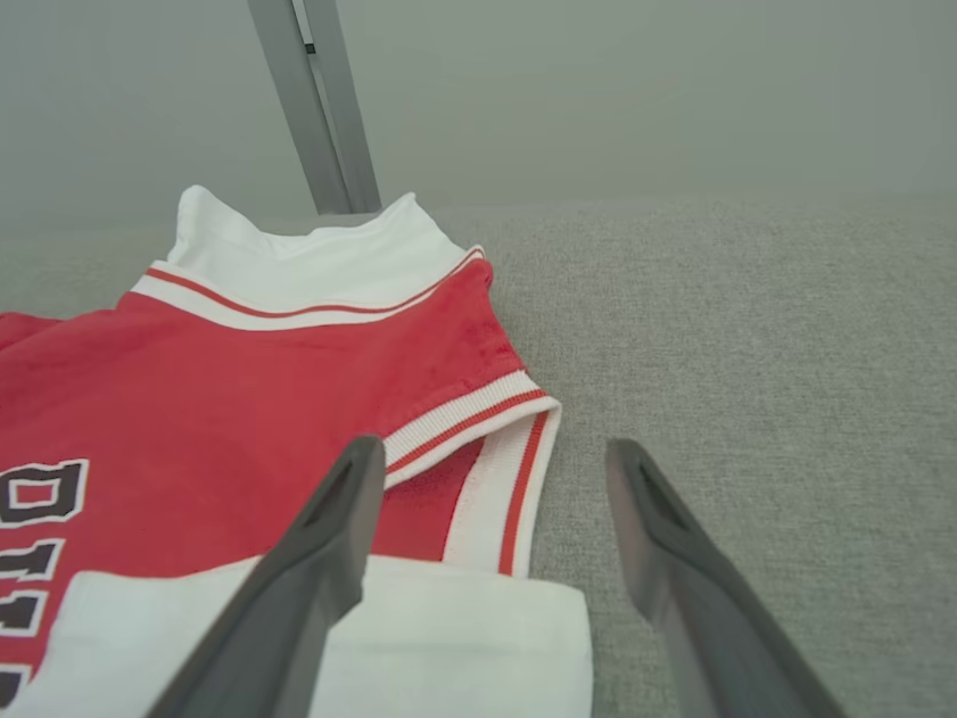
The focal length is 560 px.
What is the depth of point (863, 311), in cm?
21.0
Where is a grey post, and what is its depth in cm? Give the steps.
Pixel: (315, 104)
Opposite edges: (283, 112), (355, 95)
Size in pixels = sqrt((355 - 283)^2 + (112 - 95)^2) = 74 px
Real size: about 7.8 cm
Depth = focal length * real size / size in pixels = 560 * 7.8 / 74 = 59.0 cm
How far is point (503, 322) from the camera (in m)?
0.223
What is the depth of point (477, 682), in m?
0.127
